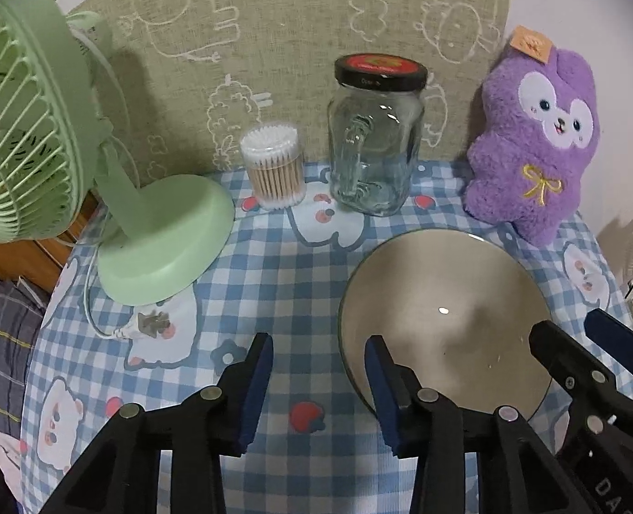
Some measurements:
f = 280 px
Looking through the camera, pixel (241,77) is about 0.234 m away.
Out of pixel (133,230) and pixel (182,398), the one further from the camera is pixel (133,230).
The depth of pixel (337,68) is 0.172 m.
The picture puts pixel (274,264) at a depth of 0.240 m.
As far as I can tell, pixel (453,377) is 0.151 m from the camera.
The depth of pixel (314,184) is 0.298 m.
